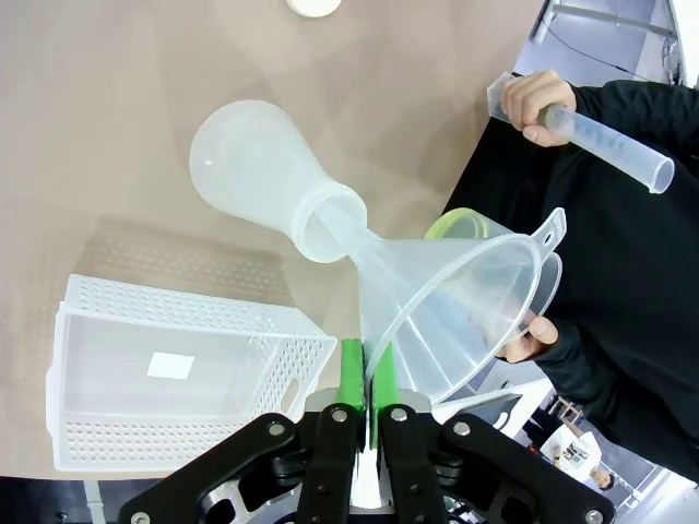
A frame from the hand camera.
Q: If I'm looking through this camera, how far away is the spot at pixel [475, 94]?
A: About 458 millimetres.
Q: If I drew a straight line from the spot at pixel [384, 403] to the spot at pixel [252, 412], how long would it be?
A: About 453 millimetres.
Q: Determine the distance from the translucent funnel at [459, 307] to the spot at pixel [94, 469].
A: About 404 millimetres.
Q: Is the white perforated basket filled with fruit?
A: No, the basket has no fruit in it.
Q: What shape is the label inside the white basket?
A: Roughly rectangular
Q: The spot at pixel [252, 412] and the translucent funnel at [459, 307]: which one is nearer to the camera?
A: The translucent funnel at [459, 307].
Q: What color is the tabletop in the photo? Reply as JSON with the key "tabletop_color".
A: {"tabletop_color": "beige"}
